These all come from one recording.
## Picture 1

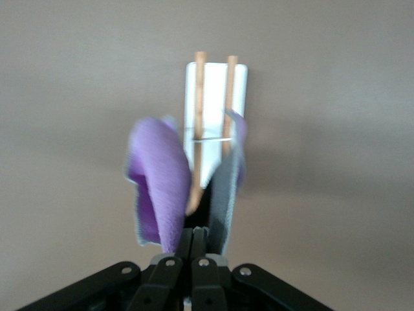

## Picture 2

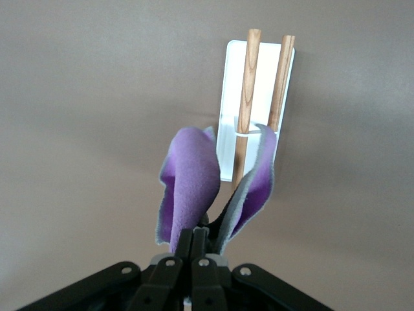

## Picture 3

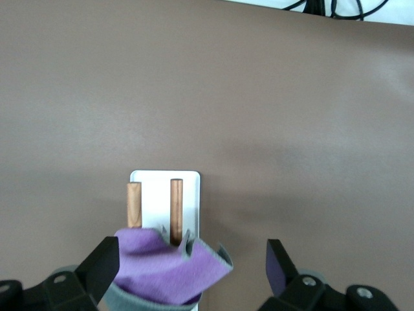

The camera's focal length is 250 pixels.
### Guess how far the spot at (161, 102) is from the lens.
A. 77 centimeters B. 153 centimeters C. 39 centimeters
C

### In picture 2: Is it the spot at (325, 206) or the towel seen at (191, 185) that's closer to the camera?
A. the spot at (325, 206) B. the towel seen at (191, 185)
B

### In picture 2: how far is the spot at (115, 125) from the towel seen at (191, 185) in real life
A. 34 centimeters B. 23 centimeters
A

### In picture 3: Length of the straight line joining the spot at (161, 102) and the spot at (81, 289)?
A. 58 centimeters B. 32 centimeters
B

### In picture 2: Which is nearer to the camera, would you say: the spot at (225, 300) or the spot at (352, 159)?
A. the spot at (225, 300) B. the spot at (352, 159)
A

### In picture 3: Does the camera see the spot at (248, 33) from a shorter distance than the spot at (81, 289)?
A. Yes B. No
B

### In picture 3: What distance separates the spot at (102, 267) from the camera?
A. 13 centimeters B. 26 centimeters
A

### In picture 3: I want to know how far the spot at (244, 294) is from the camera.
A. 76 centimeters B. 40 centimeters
B

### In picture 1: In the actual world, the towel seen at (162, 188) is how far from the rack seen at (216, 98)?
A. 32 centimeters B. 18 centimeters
A

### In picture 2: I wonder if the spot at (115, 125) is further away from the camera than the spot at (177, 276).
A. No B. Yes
B

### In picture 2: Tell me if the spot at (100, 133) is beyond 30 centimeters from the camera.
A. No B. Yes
B

